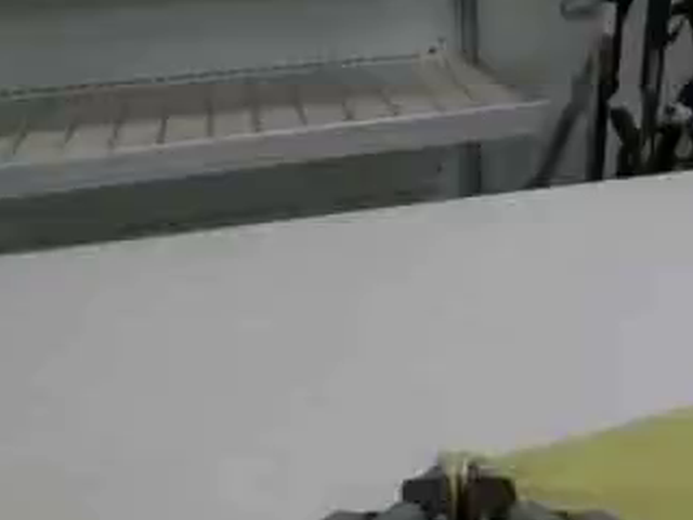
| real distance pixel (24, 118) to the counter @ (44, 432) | 87 cm. |
